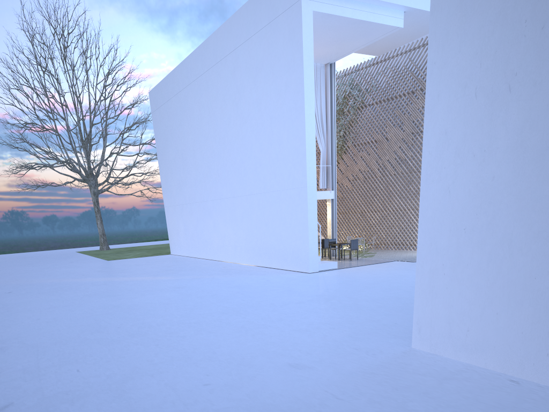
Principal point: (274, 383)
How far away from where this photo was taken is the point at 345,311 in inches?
184

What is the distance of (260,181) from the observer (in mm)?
8387

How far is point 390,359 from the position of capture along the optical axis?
124 inches

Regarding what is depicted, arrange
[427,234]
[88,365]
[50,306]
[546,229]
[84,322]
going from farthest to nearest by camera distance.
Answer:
[50,306] → [84,322] → [88,365] → [427,234] → [546,229]

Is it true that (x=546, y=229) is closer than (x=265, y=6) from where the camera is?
Yes

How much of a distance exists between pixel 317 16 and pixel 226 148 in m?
3.11

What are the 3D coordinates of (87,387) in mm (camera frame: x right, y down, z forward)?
(-1261, 24, 2976)

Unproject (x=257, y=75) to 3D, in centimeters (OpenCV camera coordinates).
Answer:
(-29, -534, 767)

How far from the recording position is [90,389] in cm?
293

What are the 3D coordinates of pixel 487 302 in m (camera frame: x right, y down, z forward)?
(1.32, -0.50, 2.74)

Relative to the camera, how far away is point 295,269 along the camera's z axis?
8.04 meters

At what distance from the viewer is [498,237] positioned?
2.58 m

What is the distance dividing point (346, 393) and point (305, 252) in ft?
18.3

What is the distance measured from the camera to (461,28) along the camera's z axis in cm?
249

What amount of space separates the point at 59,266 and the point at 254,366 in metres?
11.0

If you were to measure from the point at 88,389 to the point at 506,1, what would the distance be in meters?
3.21

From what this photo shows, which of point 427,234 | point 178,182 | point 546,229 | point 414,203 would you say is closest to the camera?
point 546,229

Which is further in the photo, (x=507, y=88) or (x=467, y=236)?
(x=467, y=236)

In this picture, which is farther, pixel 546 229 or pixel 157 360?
pixel 157 360

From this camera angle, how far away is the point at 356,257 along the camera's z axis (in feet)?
31.8

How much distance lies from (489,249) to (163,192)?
12.4 metres

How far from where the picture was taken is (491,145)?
249 centimetres

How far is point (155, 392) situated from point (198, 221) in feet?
31.7
